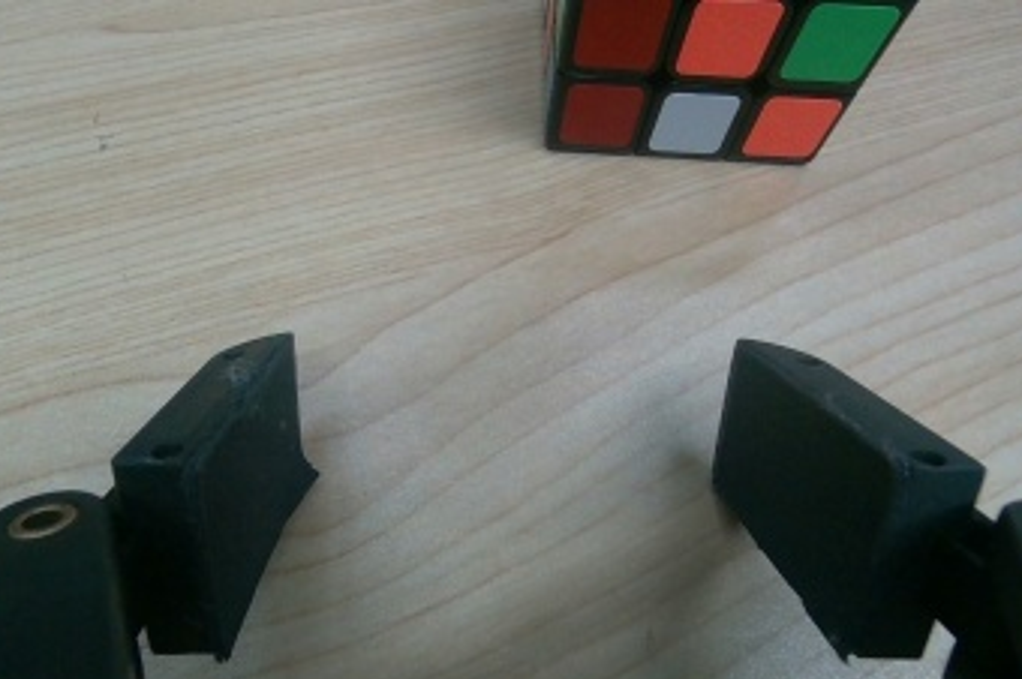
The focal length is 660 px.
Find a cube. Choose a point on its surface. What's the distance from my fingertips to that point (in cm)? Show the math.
Where the fingertips would meet: at (506, 404), depth ~ 11.4 cm
Cube: at (716, 76), depth ~ 11.8 cm
Ahead = object depth - fingertip depth = 11.8 - 11.4 = 0.4 cm
Right of the fingertips ~ 3.9 cm
Down from the fingertips ~ -5.9 cm
Distance = sqrt(ahead**2 + right**2 + down**2) = sqrt(0.4**2 + 3.9**2 + (-5.9)**2) = 7.1 cm
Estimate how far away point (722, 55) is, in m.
0.11
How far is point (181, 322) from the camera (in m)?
0.12
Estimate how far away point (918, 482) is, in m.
0.06
